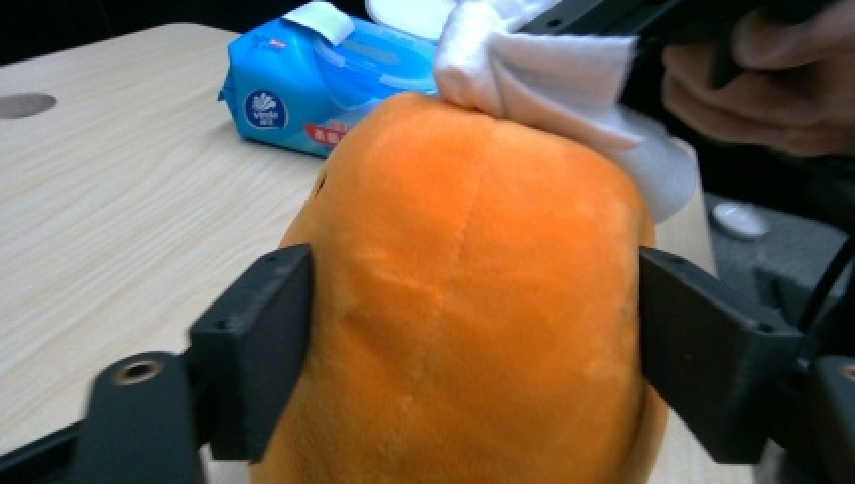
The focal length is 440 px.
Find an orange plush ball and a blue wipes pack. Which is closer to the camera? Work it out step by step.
Orange plush ball: pixel (472, 224), depth: about 7.7 cm
Blue wipes pack: pixel (321, 63), depth: about 29.0 cm
Depths: 7.7 < 29.0
Answer: orange plush ball
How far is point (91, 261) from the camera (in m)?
0.225
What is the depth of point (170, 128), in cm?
33.6
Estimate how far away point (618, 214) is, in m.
0.084
